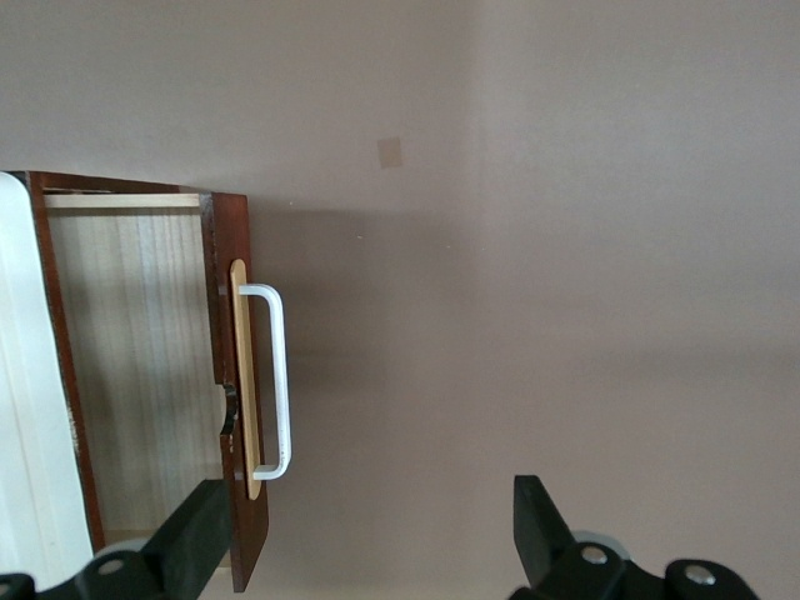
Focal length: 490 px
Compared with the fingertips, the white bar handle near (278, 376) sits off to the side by 9 centimeters to the left.
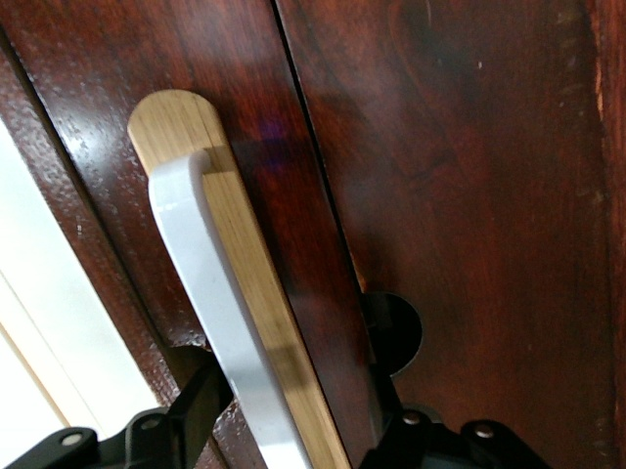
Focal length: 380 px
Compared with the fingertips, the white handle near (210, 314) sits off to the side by 2 centimeters to the left.
